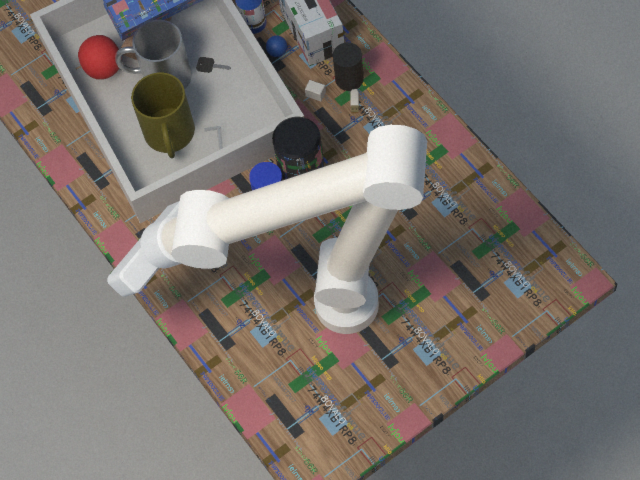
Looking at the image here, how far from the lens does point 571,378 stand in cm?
277.9

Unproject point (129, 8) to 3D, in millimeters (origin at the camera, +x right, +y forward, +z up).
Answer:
(-301, 2297, 366)

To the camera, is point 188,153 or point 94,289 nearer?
point 188,153

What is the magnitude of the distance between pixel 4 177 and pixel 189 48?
794 millimetres

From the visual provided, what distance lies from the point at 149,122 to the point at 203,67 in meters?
0.192

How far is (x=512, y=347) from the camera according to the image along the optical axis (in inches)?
85.07

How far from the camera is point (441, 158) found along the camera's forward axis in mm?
2307

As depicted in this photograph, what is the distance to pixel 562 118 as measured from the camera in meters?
3.026

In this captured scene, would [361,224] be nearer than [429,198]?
Yes

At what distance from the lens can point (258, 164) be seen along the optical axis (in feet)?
7.370

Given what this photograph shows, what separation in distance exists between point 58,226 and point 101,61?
719mm

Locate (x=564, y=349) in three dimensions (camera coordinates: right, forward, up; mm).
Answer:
(472, 2805, -211)

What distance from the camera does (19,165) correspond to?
3067 millimetres

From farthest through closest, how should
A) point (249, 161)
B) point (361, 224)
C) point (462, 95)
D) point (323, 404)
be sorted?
point (462, 95) → point (249, 161) → point (323, 404) → point (361, 224)

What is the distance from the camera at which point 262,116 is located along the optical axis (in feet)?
7.742

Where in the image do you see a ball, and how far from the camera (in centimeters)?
(276,46), 238.1 centimeters

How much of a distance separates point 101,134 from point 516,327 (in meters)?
0.711

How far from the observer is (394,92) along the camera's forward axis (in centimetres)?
236.6

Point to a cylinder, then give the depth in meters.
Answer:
(348, 66), 2.308 meters
